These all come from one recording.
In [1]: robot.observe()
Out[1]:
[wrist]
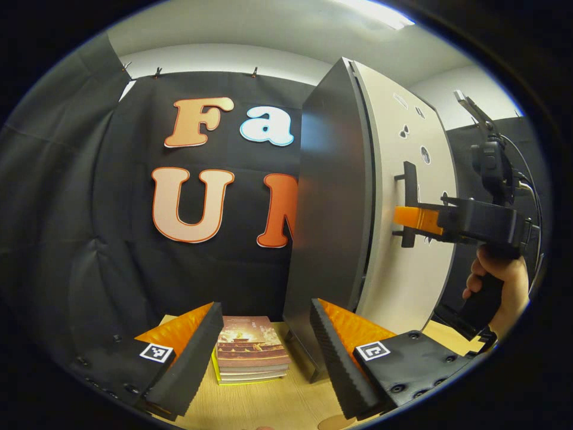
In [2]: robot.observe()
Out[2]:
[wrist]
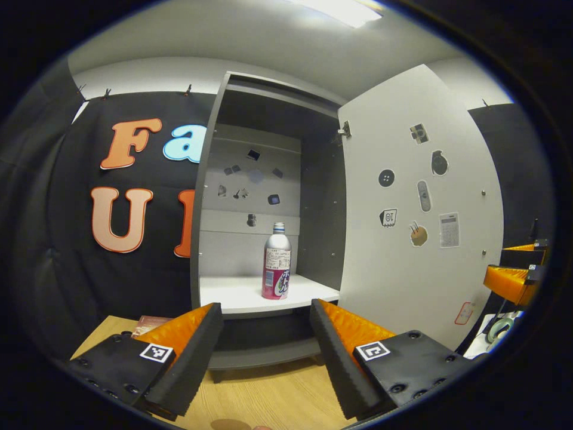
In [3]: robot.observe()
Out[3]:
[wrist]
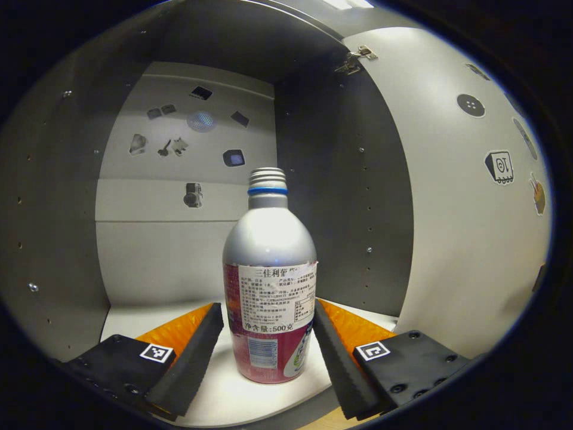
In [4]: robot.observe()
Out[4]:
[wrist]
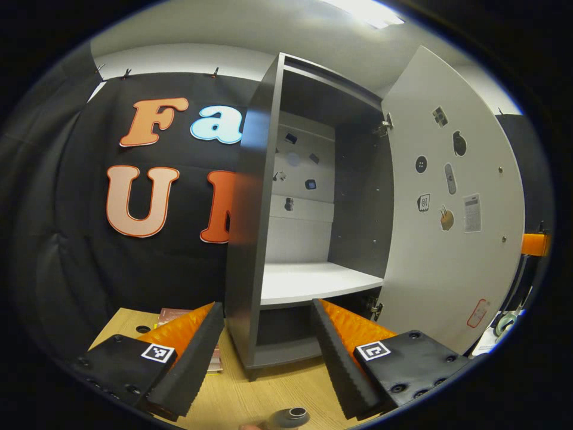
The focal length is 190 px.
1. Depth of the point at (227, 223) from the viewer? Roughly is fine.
69 cm.
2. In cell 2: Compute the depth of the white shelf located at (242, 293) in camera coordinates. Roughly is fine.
41 cm.
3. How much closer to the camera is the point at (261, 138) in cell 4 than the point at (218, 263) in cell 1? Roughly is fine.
31 cm.
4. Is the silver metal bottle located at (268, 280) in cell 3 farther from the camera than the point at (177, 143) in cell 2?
No.
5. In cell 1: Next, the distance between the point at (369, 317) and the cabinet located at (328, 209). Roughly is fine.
27 cm.
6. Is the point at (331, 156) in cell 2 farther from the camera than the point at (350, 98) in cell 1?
Yes.
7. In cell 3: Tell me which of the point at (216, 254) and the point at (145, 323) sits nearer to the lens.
The point at (145, 323).
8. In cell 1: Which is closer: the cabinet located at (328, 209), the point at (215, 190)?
The cabinet located at (328, 209).
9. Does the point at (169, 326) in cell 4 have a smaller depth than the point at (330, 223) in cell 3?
Yes.
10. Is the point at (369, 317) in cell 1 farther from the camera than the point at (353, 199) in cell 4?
No.
